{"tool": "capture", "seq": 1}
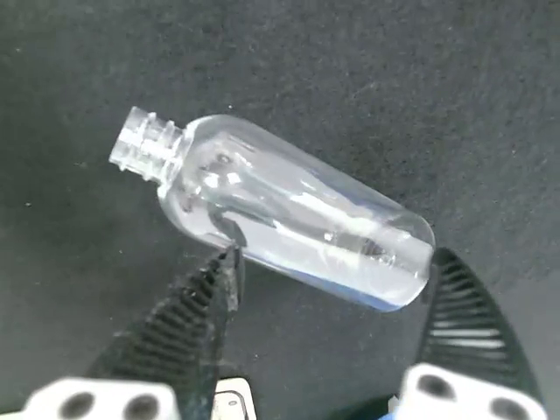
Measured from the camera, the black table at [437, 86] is 14.3 centimetres away.
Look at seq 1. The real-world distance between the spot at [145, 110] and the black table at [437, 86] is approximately 10.2 centimetres.
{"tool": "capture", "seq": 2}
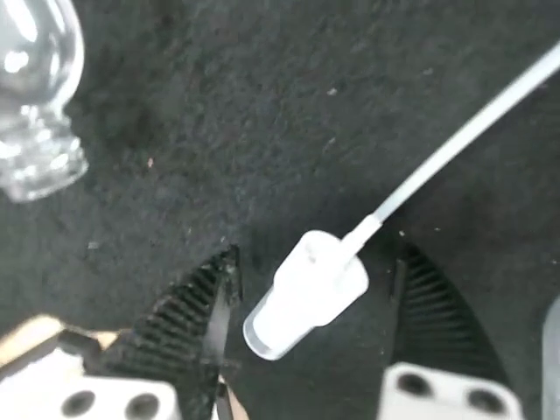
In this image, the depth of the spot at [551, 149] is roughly 10.7 centimetres.
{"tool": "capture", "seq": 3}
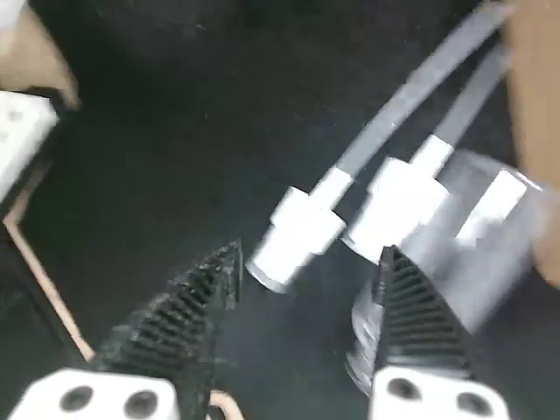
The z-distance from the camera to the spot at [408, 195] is 15.3 centimetres.
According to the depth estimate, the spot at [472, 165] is 15.4 centimetres from the camera.
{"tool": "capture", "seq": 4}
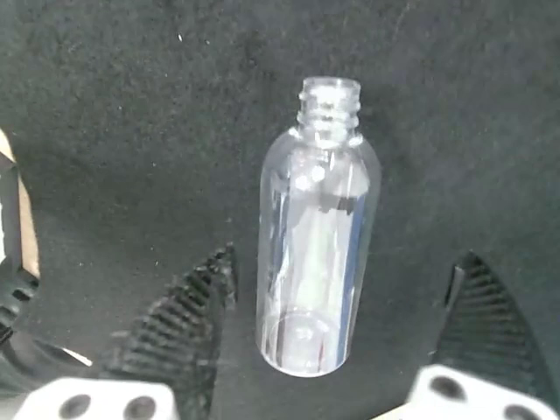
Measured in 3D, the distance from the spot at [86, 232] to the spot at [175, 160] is 5.8 centimetres.
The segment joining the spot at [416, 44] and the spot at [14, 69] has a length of 14.8 centimetres.
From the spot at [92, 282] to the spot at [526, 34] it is 20.5 centimetres.
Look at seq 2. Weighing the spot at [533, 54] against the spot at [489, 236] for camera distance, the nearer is the spot at [533, 54].
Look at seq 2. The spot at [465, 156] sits 10.9 centimetres from the camera.
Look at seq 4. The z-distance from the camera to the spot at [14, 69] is 15.2 centimetres.
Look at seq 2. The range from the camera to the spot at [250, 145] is 11.1 centimetres.
